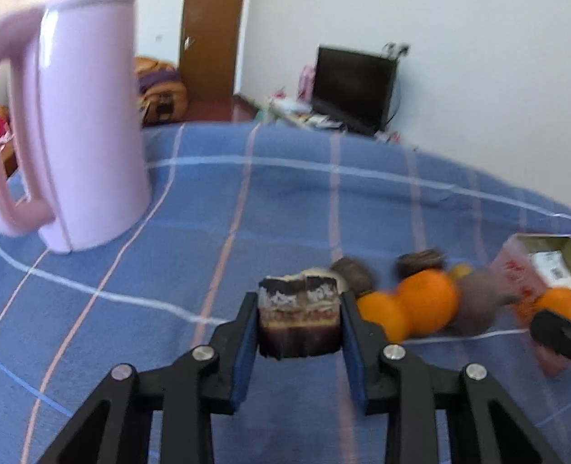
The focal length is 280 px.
When you look at this photo, can you tell me which of the two, the surface at (x=400, y=178) or the surface at (x=455, y=391), is positioned farther away from the camera that took it? Answer: the surface at (x=400, y=178)
Quick one: depth of the surface at (x=69, y=232), in mm? A rough figure will do. Answer: ~188 mm
Of the surface at (x=75, y=188) and the surface at (x=241, y=10), is the latter farther from the camera? Return a boolean. Answer: true
Which is nearer to us in this shot, the surface at (x=384, y=19) or the surface at (x=500, y=159)? Answer: the surface at (x=500, y=159)
How distant is the surface at (x=500, y=159) from the surface at (x=241, y=10), in mm? A rough figure will do. Answer: ~3990 mm
